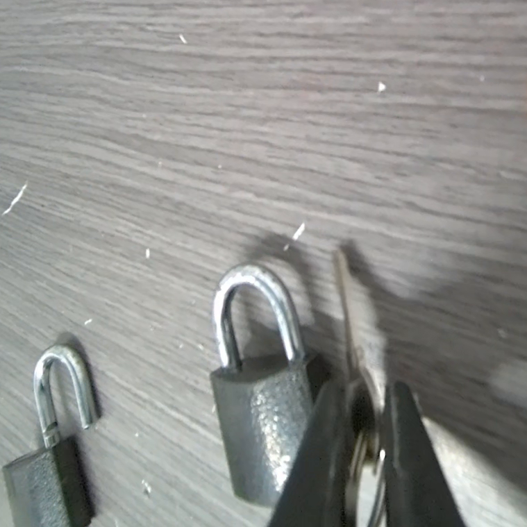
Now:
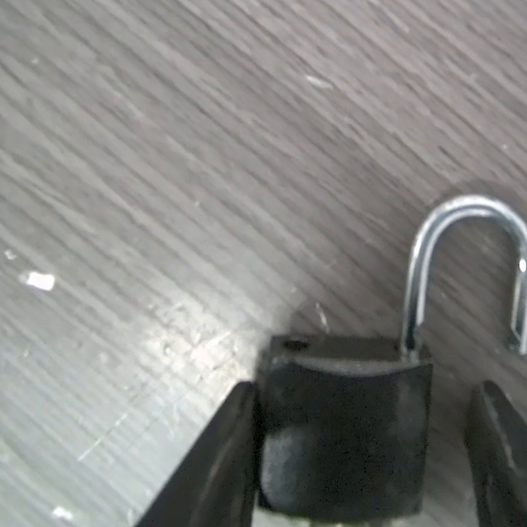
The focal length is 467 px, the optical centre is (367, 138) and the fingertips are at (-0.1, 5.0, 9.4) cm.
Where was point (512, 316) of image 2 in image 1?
[79, 407]
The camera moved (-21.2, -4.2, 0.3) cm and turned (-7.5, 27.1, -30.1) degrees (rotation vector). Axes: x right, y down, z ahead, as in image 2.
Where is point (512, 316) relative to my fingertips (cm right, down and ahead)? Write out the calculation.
In image 1: (79, 407)
Lens distortion: small
With the camera's turn undone = (79, 407) rotated by (7.5, -27.1, 30.1) degrees = (-542, 121)
Parallax in x = -542 - 512 = -1054 px
Pixels from centre = -542 - 367 = -909 px
Depth = (focal length * move right - pixels from centre * move ahead) / parallax = (467 * (-21.2) - (-909) * 0.3) / (-1054) = (-9900.4 - (-272.7)) / (-1054) = -9627.7 / (-1054) = 9.1 cm
Right of the camera ~ 2.9 cm
Down from the camera ~ 3.3 cm
Offset = (right, down, depth) - fingertips = (2.9, 3.3, 9.1) - (-0.1, 5.0, 9.4) = (3.0, -1.7, -0.3) cm
Between the fingers? maybe
